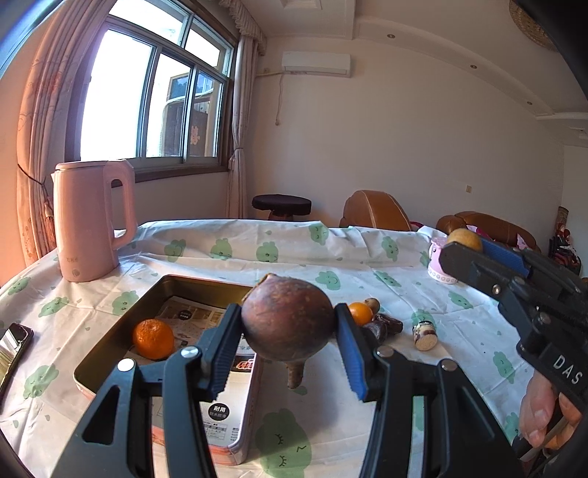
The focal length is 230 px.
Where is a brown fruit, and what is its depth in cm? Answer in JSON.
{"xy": [287, 318], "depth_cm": 9.5}
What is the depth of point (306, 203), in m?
2.132
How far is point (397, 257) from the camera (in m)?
0.483
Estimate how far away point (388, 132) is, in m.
2.098
